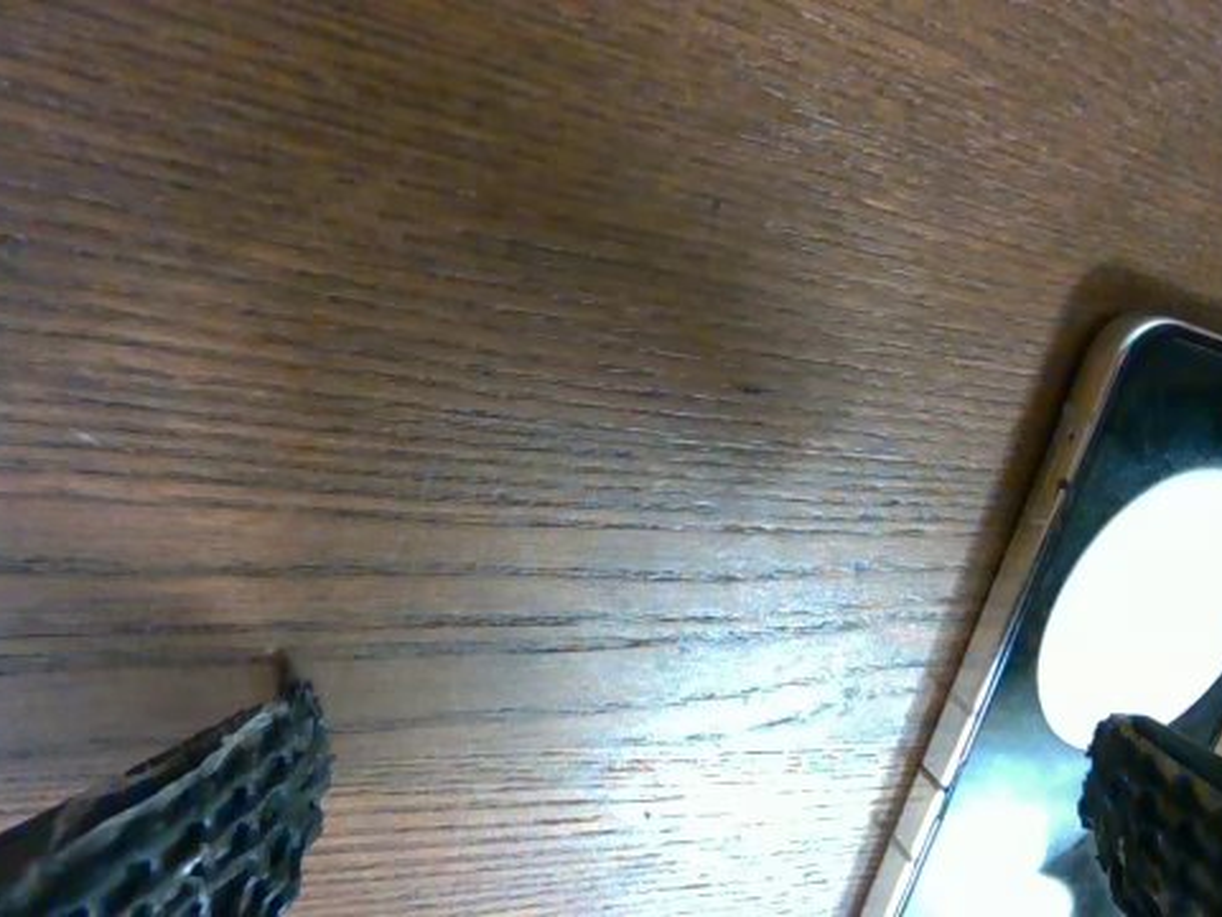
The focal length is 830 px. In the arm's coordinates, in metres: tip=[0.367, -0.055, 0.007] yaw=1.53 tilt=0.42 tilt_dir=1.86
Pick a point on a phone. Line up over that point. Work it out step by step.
Phone: at (1210, 434)
Spot straight below the gripper: (654, 659)
Gap right in the picture ≈ 0.092 m
Gap up in the picture ≈ 0.026 m
Picture right, in the arm's axes = (cos(yaw), sin(yaw)) = (cos(1.53), sin(1.53)) = (0.041, 0.999)
Picture up, in the arm's axes = (-sin(yaw), cos(yaw)) = (-0.999, 0.041)
Move = gap right × picture right + gap up × picture up = 0.092 × (0.041, 0.999) + 0.026 × (-0.999, 0.041) = (-0.022, 0.093) m
Goal = tip + move = (0.367, -0.055) + (-0.022, 0.093) = (0.345, 0.038) m
Length of the move = √((-0.022)² + 0.093²) = 0.096 m
Already lined up (within 0.02 m)? 0.096 ≥ 0.02, so no
